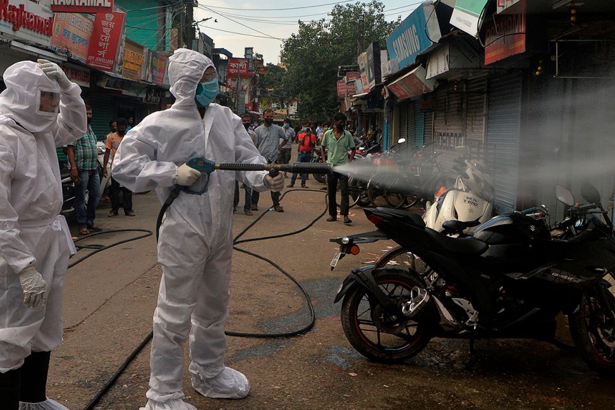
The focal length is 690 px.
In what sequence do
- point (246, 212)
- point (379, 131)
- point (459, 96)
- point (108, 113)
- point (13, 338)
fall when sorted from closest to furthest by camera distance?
point (13, 338) < point (246, 212) < point (459, 96) < point (108, 113) < point (379, 131)

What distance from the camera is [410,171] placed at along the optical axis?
1406 centimetres

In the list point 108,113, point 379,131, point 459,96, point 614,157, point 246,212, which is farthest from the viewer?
point 379,131

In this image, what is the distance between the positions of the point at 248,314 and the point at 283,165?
7.59ft

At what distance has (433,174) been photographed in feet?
44.7

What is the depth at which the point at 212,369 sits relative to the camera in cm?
412

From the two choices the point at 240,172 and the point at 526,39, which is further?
the point at 526,39

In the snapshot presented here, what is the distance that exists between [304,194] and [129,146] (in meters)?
13.3

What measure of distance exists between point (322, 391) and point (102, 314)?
2.35 meters

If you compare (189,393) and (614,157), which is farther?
(614,157)

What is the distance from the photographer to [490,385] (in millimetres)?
4424

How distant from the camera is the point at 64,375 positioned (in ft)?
14.3

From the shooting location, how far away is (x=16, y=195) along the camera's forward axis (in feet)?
11.3

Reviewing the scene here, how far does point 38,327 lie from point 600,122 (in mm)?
7184

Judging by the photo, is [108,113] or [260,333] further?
[108,113]

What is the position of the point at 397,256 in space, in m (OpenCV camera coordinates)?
(0.73, 0.42, 5.62)

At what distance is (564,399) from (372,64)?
21.8 metres

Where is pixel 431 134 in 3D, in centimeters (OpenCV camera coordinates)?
(326, -185, 1814)

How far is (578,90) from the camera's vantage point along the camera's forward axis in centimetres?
905

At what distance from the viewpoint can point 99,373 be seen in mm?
4414

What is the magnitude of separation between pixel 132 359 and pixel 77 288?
2314 mm

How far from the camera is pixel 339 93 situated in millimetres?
36909

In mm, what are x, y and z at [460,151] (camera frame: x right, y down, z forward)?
(2805, -984, 12623)
